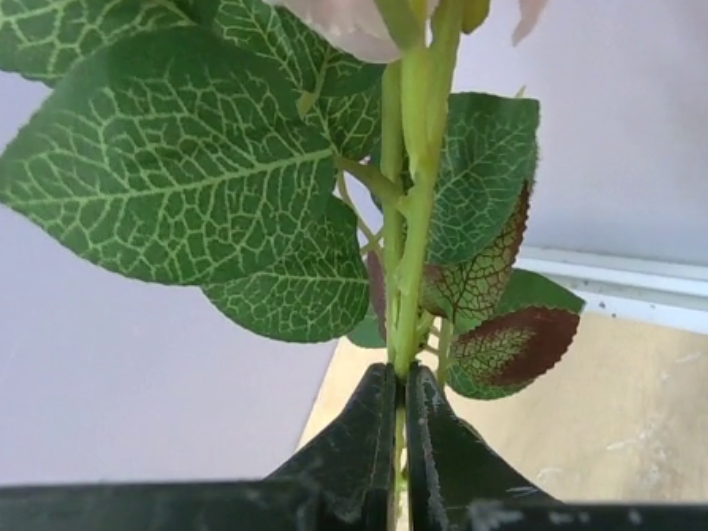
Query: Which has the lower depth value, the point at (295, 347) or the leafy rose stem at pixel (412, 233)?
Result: the leafy rose stem at pixel (412, 233)
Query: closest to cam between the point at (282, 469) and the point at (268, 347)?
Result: the point at (282, 469)
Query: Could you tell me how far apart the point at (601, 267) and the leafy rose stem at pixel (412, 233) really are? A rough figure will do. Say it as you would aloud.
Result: fourteen inches
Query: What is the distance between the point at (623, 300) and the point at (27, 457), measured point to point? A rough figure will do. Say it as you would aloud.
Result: sixteen inches
